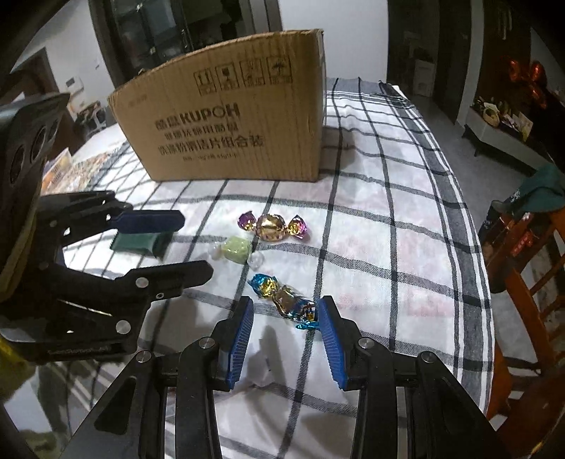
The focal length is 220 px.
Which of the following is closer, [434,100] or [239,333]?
[239,333]

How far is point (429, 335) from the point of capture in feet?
0.405

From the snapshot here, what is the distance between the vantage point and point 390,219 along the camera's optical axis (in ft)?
0.602

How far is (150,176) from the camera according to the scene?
10.05 inches

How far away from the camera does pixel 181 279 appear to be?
4.38 inches

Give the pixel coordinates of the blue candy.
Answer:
[283, 297]

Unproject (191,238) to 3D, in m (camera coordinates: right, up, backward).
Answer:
(-0.092, 0.004, -0.200)

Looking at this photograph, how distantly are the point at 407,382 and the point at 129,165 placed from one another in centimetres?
49.3

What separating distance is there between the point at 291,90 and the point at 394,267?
160 mm

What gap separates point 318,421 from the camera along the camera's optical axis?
0.105 meters

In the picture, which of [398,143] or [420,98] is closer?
[398,143]

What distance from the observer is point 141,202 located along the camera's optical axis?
25.0 cm

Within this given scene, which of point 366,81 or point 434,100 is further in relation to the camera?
point 434,100

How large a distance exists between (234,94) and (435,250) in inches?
8.52

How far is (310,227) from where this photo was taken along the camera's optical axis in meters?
0.190

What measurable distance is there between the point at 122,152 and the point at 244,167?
41.9 centimetres

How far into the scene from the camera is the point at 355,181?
0.705 ft

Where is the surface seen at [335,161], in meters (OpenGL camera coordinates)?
(0.058, 0.095, -0.237)
